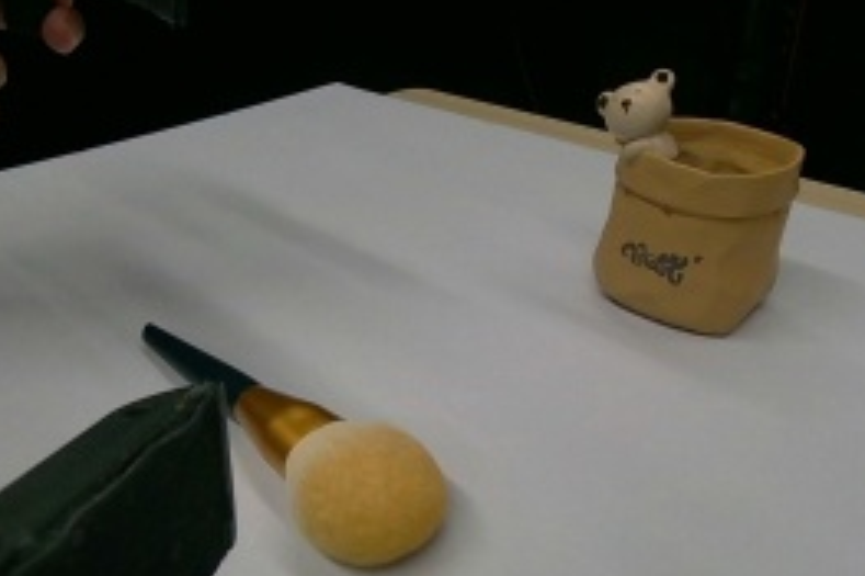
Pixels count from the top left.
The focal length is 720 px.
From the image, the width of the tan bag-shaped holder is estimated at 2.9 inches.
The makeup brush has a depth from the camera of 8.6 inches.
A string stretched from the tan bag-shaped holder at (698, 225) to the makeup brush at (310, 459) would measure 7.1 inches.
